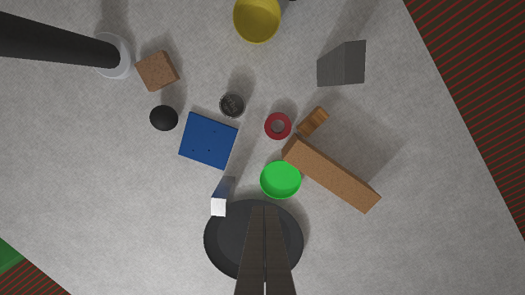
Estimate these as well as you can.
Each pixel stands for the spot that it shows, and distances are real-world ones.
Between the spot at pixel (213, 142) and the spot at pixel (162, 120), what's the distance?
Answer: Around 11.6 centimetres
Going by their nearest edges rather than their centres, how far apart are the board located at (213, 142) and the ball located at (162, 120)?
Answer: Around 1.7 centimetres
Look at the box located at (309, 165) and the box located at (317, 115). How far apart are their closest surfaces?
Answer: Around 0.7 centimetres
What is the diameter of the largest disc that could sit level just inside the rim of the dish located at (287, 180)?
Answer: Around 9.6 centimetres
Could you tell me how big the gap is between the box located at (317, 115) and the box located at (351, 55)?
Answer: Around 3.9 centimetres
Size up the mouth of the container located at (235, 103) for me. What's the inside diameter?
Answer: Around 4.9 centimetres
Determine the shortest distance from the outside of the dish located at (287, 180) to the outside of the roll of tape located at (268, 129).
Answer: Around 5.0 centimetres
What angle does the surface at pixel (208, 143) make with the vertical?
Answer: Around 90°
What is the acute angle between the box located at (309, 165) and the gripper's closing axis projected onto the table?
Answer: Around 35°
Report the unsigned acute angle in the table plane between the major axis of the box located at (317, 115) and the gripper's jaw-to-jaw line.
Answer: Around 46°
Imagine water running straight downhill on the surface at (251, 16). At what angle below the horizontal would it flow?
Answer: Around 0°
